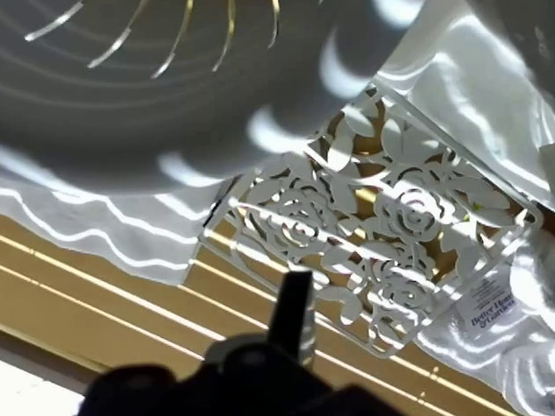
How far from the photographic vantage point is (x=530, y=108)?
0.313 m

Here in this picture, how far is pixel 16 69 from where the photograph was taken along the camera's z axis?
289mm

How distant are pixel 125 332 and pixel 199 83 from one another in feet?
0.954

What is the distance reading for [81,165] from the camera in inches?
9.90

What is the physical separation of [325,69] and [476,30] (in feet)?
0.415

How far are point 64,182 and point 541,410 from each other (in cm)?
34.3

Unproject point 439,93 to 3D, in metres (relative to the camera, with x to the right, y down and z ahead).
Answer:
(0.088, -0.062, 0.339)

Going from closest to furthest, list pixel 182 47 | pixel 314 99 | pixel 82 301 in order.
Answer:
pixel 314 99, pixel 182 47, pixel 82 301

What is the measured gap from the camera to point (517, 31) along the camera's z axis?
28.9cm

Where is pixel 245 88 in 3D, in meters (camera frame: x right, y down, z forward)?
(-0.012, -0.045, 0.247)

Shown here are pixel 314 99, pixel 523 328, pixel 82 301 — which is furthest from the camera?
pixel 82 301

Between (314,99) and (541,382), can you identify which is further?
(541,382)

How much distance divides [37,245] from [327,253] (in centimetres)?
21.9

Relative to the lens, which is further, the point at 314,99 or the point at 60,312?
the point at 60,312

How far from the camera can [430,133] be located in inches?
14.18

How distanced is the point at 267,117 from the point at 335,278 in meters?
0.208

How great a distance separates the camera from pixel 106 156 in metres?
0.250

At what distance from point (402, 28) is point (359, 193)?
0.186 metres

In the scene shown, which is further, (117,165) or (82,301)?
(82,301)

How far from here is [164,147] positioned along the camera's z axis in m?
0.245

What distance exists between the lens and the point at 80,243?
1.554 feet

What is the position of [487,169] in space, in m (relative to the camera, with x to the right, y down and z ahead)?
(0.121, -0.022, 0.358)

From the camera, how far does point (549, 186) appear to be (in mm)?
352
